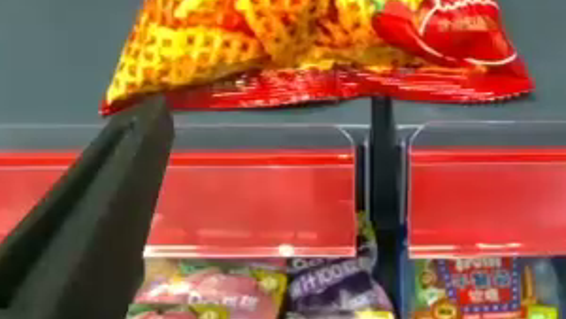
Q1. Point (225, 23) is how far from the camera? I need it in cm.
A1. 20.4

Q2. What's the range from the camera to point (323, 314)? I need it in cm.
A2. 67.3

Q3. So how far away from us is point (438, 295) in this picture? I need it in cm.
A3. 64.2

Q4. Do you think point (82, 176) or point (289, 100) is closer to the camera?
A4. point (82, 176)

Q5. I'd like the distance from the camera to point (204, 72). I need it in cm.
A5. 21.7

Q6. I need the actual distance from point (225, 23) to point (204, 72), not the on-screen one. I need it in cm.
A6. 2.1

